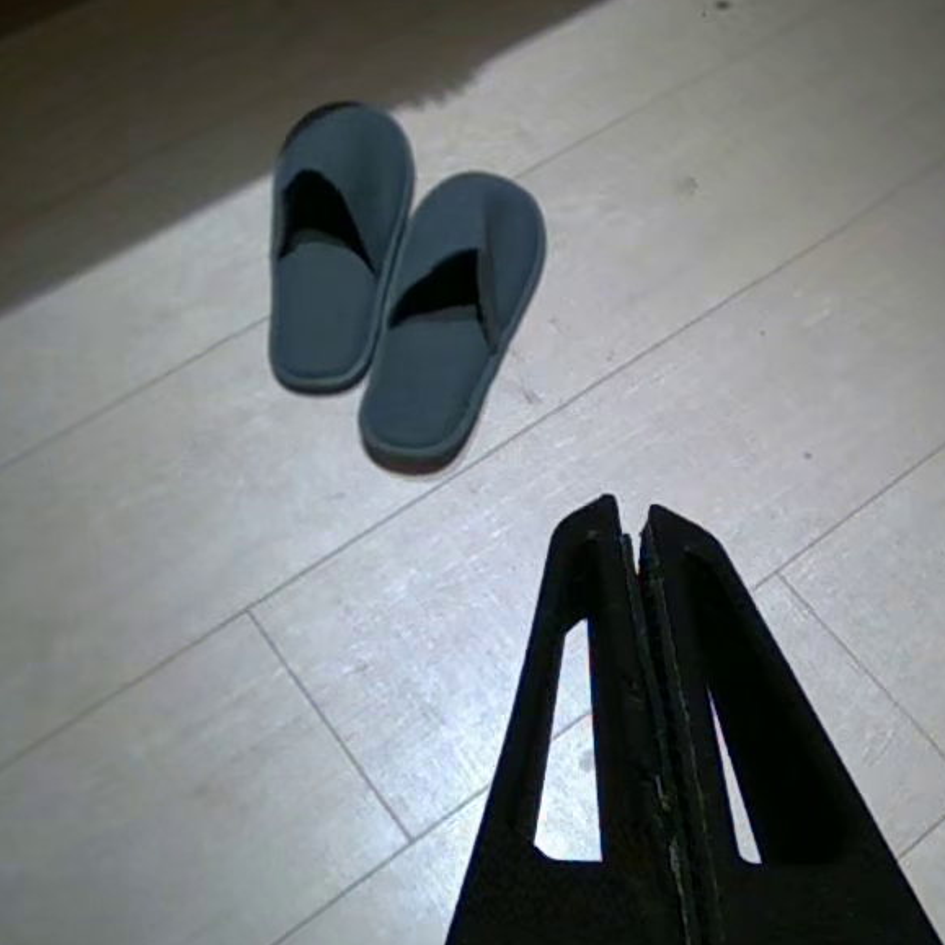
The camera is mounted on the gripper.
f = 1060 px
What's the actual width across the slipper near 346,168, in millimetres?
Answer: 97 millimetres
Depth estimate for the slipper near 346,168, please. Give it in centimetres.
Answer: 81.4 centimetres
